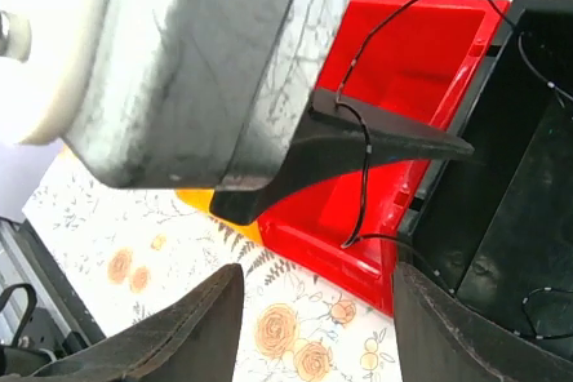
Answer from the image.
Ignoring sideways offset, the black open-topped plastic bin located at (555, 204) is ahead of the fingertips along the gripper's pointing direction by 0.107 m.
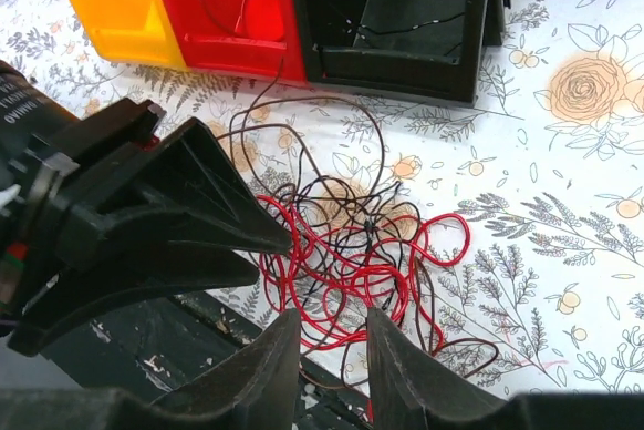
Ignoring sideways offset, the yellow bin located at (133, 11) is ahead of the fingertips along the gripper's pointing direction by 0.374 m.
